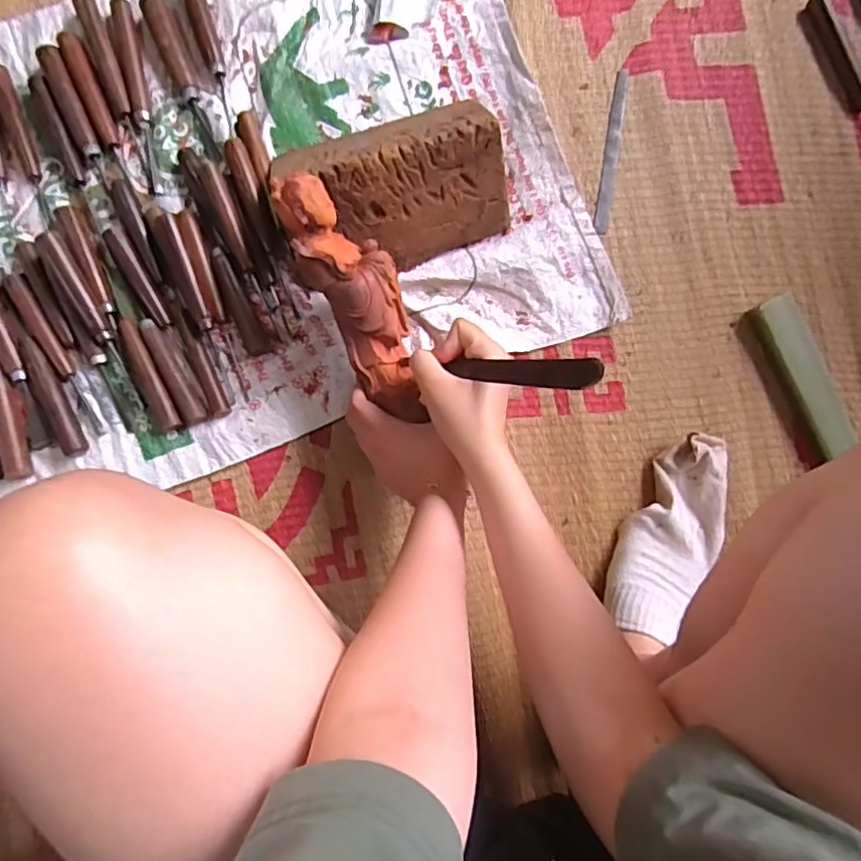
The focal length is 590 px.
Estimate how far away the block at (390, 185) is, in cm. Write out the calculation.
Edge pixels: (271, 178), (491, 113)
True span ≈ 20.9 cm
Apparent span = √((491 - 271)² + (178 - 113)²) = 229 px
Depth = focal length × true span / apparent span = 590 × 20.9 / 229 = 53.8 cm
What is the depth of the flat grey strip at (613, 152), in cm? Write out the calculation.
Edge pixels: (624, 68), (598, 235)
True span ≈ 16.7 cm
Apparent span = √((624 - 598)² + (235 - 68)²) = 169 px
Depth = focal length × true span / apparent span = 590 × 16.7 / 169 = 58.3 cm
